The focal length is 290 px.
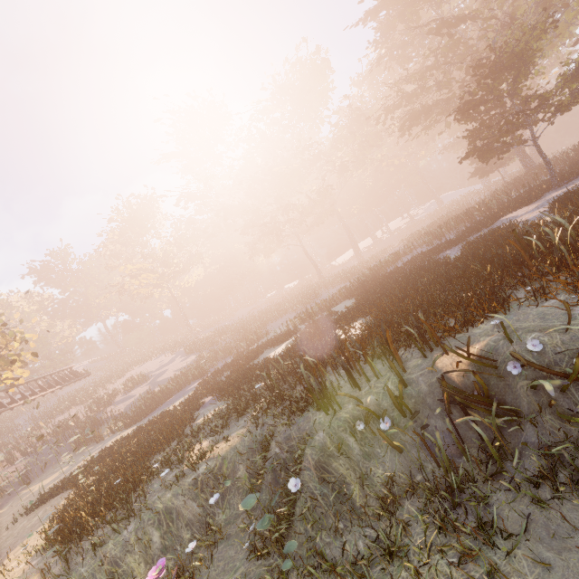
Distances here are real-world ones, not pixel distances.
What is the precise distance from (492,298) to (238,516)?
7.86 m

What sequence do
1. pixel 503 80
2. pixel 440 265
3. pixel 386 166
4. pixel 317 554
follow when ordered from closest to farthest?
pixel 317 554, pixel 440 265, pixel 503 80, pixel 386 166

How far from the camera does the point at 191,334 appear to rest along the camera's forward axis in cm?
5344

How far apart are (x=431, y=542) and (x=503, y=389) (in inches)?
102

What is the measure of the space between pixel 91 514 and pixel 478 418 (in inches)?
411

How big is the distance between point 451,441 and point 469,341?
5.86 ft

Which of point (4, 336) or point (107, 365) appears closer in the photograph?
point (4, 336)

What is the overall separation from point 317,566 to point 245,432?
155 inches

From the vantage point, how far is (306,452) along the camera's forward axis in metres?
5.47

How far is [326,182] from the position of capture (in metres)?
54.4

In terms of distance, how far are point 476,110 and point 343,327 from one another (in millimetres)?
15677

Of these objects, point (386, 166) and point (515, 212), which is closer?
point (515, 212)

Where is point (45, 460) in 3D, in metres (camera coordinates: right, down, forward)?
(-20.95, 14.65, 24.88)

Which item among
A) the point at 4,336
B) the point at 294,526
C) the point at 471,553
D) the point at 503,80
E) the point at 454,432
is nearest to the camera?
the point at 471,553

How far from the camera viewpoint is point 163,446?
38.8 ft

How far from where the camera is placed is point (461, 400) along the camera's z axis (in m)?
4.64

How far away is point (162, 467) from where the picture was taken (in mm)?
9211

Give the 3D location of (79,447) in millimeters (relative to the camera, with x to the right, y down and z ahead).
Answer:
(-18175, 13641, 25016)

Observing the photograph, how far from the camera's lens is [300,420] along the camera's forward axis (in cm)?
679

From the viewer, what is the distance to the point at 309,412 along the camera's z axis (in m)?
6.75

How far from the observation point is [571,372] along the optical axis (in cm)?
421

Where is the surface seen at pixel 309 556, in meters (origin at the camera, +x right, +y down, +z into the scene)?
(0.32, 4.19, 4.54)

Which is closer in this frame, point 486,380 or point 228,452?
point 486,380
